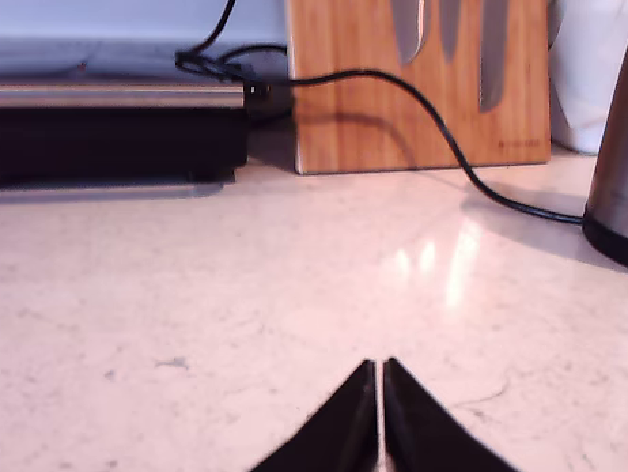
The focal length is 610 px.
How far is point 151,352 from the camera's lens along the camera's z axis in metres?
0.318

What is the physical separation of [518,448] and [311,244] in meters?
0.230

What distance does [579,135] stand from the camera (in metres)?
0.689

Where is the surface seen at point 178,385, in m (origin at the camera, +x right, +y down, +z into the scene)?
(-0.063, 0.070, 0.293)

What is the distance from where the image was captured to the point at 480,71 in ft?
2.059

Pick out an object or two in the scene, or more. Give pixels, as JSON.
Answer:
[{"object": "black cord", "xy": [442, 128]}]

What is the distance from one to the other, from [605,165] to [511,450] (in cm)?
26.3

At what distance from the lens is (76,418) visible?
0.272m

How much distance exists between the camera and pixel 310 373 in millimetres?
303

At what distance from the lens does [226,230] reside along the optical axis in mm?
466

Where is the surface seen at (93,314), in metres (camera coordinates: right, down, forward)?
(-0.122, 0.044, 0.352)

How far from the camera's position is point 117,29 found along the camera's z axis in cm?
69.2

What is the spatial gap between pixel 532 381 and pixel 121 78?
384 millimetres

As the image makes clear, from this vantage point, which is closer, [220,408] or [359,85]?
[220,408]

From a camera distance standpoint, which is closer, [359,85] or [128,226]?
[128,226]

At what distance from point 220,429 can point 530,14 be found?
55.1cm

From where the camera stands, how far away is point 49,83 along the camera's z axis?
1.515ft

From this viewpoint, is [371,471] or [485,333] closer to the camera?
[371,471]
